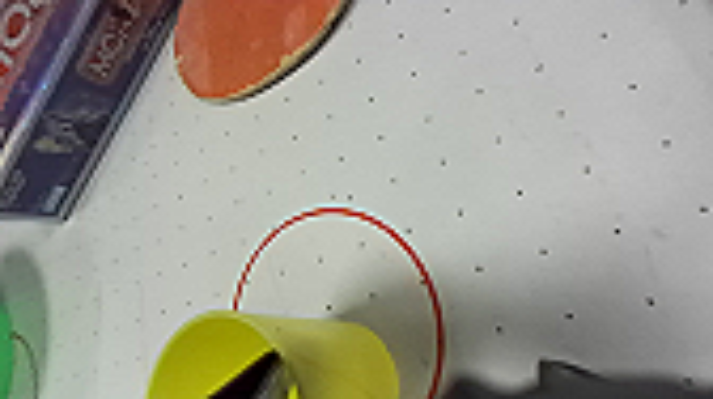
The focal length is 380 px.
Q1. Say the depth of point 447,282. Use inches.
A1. Close to 7 inches.

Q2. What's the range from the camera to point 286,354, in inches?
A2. I'd estimate 5 inches.

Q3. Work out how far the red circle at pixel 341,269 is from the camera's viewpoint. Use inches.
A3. Depth: 8 inches.

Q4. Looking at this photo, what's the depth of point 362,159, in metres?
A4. The camera is 0.20 metres from point 362,159.

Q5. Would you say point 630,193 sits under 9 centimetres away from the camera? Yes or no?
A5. no

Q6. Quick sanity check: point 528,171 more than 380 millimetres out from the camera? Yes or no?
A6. no

